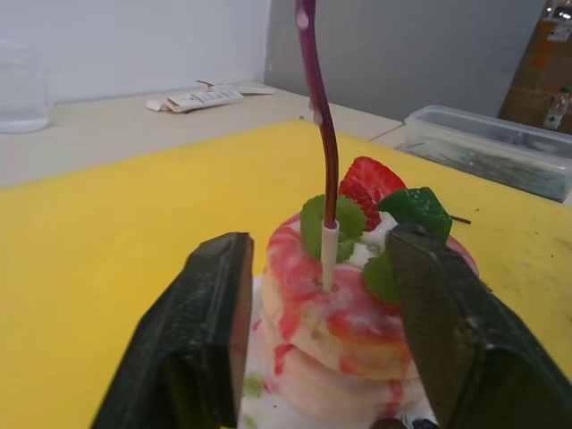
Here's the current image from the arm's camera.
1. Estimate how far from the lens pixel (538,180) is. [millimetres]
414 mm.
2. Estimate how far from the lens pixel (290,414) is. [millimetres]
132 mm.
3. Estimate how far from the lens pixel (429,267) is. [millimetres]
73 mm.
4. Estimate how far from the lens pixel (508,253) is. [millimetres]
269 mm.
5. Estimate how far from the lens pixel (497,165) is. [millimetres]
434 mm.
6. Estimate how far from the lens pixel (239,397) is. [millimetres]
65 mm.
